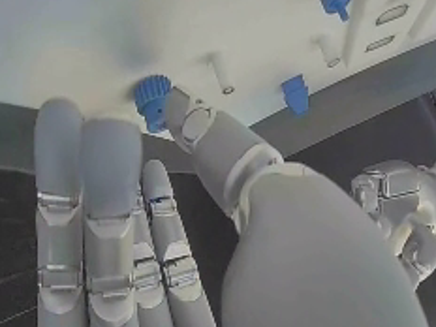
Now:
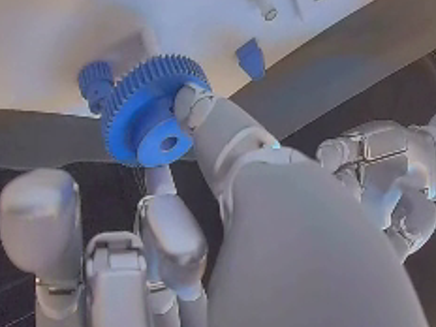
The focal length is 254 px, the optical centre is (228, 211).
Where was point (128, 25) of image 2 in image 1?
[203, 46]
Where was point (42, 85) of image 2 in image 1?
[94, 91]
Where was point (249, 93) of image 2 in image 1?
[280, 120]
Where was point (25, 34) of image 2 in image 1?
[97, 31]
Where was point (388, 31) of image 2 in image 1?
[404, 76]
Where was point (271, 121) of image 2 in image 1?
[284, 142]
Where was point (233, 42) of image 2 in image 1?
[283, 76]
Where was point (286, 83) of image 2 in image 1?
[307, 114]
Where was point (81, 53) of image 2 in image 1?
[148, 65]
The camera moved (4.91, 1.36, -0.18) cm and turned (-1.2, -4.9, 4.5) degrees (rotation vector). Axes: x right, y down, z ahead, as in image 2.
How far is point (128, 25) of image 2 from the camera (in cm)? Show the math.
Match in image 1: (203, 46)
Lens distortion: too large to triangulate
Estimated depth ≈ 12.3 cm
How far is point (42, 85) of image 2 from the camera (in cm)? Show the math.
Match in image 1: (94, 91)
Lens distortion: too large to triangulate
Estimated depth ≈ 12.2 cm
